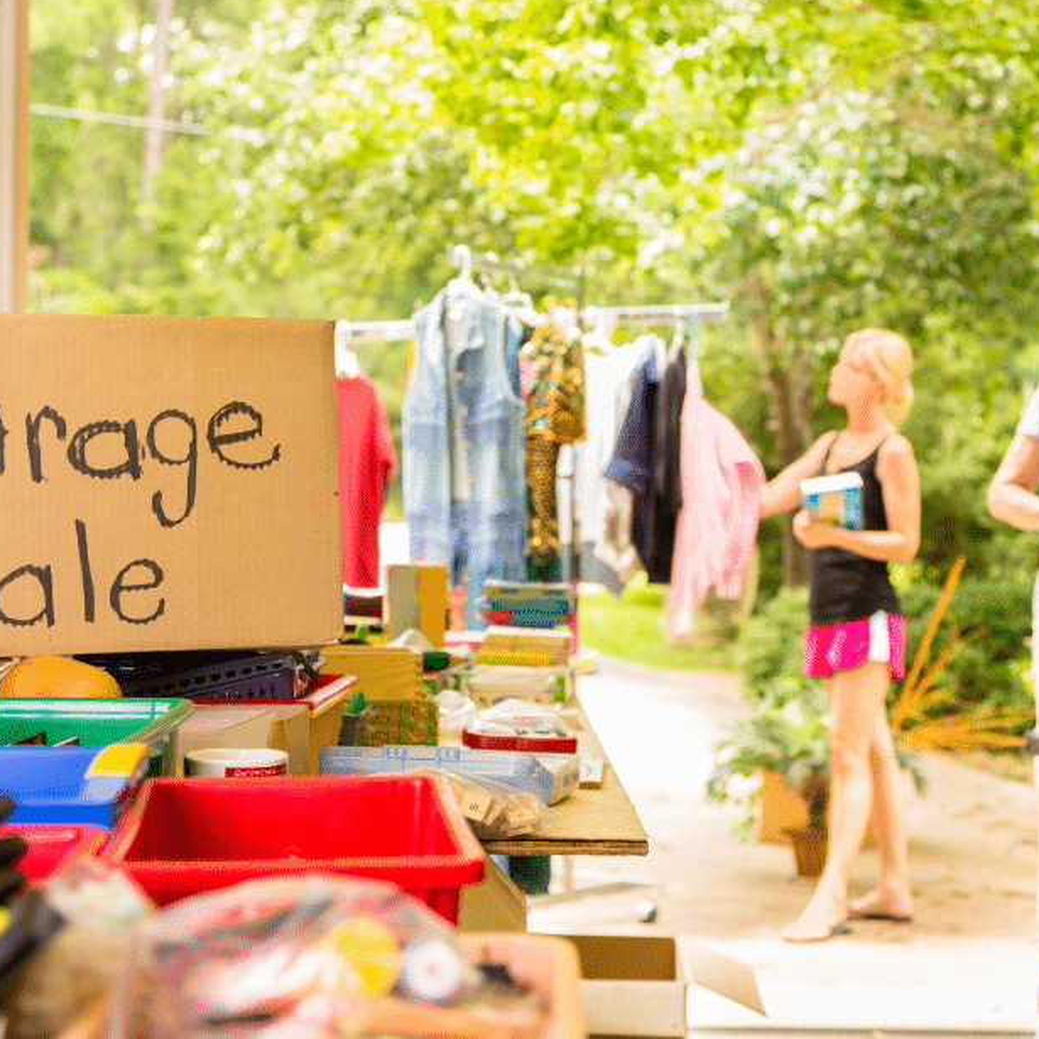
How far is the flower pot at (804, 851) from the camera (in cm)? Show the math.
Edges: (805, 825), (805, 877)
Actual size ≈ 17.4 cm
Size in pixels = 877 − 825 = 52 px
Focal length ≈ 1330 px
Distance = focal length × actual size / size in pixels = 1330 × 17.4 / 52 = 445.0 cm
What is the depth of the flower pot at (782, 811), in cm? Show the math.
Edges: (778, 773), (778, 843)
Actual size ≈ 25.7 cm
Size in pixels = 843 − 773 = 70 px
Distance = focal length × actual size / size in pixels = 1330 × 25.7 / 70 = 488.3 cm
